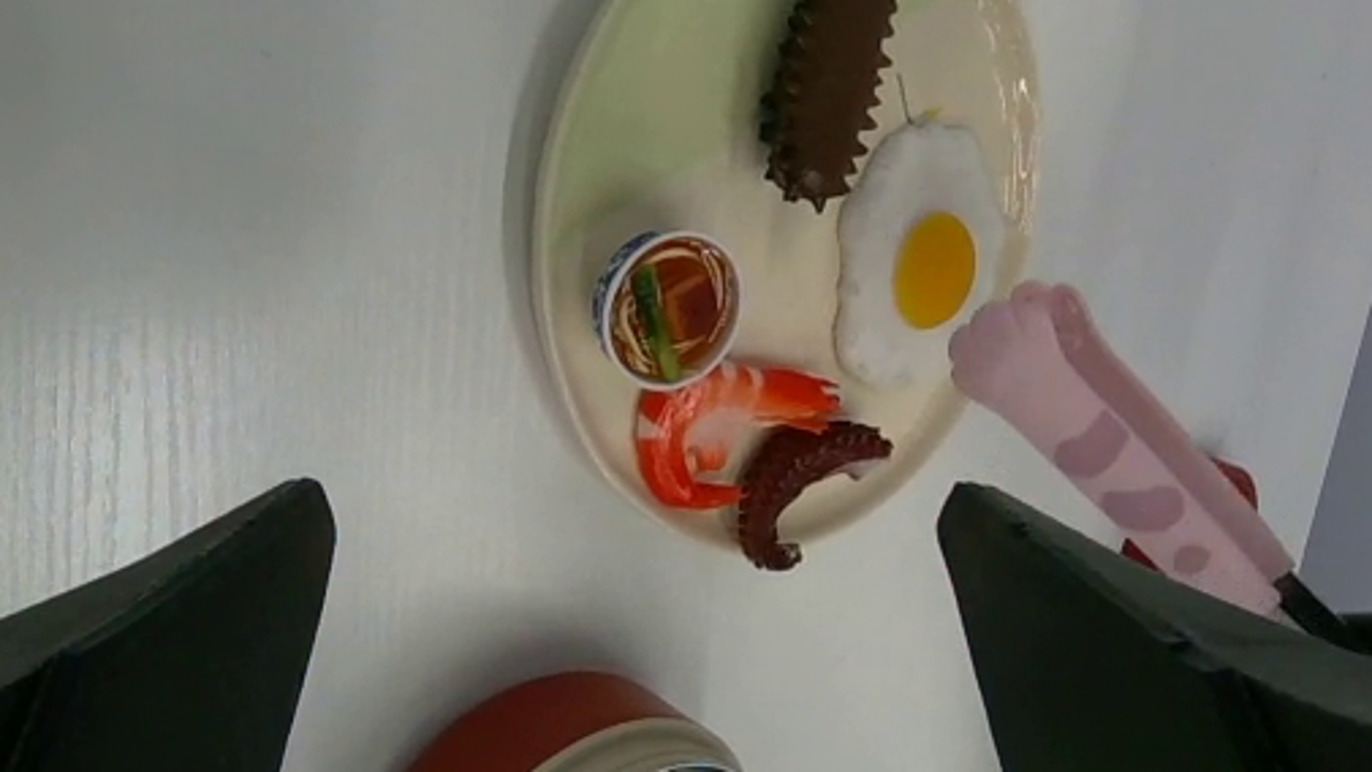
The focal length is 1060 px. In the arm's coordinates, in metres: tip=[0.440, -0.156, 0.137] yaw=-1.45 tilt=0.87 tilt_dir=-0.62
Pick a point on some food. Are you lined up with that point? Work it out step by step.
Food: pixel (824, 93)
Spot straight below the gripper: (309, 340)
Offset right in the image ≈ 0.134 m
Offset up in the image ≈ 0.055 m
Image right, in the arm's axes = (cos(yaw), sin(yaw)) = (cos(-1.45), sin(-1.45)) = (0.121, -0.993)
Image up, in the arm's axes = (-sin(yaw), cos(yaw)) = (0.993, 0.121)
Move = offset right × image right + offset up × image up = 0.134 × (0.121, -0.993) + 0.055 × (0.993, 0.121) = (0.071, -0.126) m
Target = tip + move = (0.440, -0.156) + (0.071, -0.126) = (0.511, -0.282) m
Distance to move = √(0.071² + (-0.126)²) = 0.145 m
Lined up (within 0.02 m)? 0.145 ≥ 0.02, so no
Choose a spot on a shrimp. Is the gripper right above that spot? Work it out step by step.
Shrimp: pixel (686, 430)
Spot straight below the gripper: (309, 340)
Offset right in the image ≈ 0.100 m
Offset up in the image ≈ -0.037 m
Image right, in the arm's axes = (cos(yaw), sin(yaw)) = (cos(-1.45), sin(-1.45)) = (0.121, -0.993)
Image up, in the arm's axes = (-sin(yaw), cos(yaw)) = (0.993, 0.121)
Move = offset right × image right + offset up × image up = 0.100 × (0.121, -0.993) + (-0.037) × (0.993, 0.121) = (-0.025, -0.104) m
Target = tip + move = (0.440, -0.156) + (-0.025, -0.104) = (0.415, -0.260) m
Distance to move = √((-0.025)² + (-0.104)²) = 0.107 m
Lined up (within 0.02 m)? 0.107 ≥ 0.02, so no
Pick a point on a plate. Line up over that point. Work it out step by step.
Plate: pixel (656, 148)
Spot straight below the gripper: (309, 340)
Offset right in the image ≈ 0.094 m
Offset up in the image ≈ 0.041 m
Image right, in the arm's axes = (cos(yaw), sin(yaw)) = (cos(-1.45), sin(-1.45)) = (0.121, -0.993)
Image up, in the arm's axes = (-sin(yaw), cos(yaw)) = (0.993, 0.121)
Move = offset right × image right + offset up × image up = 0.094 × (0.121, -0.993) + 0.041 × (0.993, 0.121) = (0.052, -0.088) m
Target = tip + move = (0.440, -0.156) + (0.052, -0.088) = (0.492, -0.244) m
Distance to move = √(0.052² + (-0.088)²) = 0.102 m
Lined up before moving (within 0.02 m)? 0.102 ≥ 0.02, so no
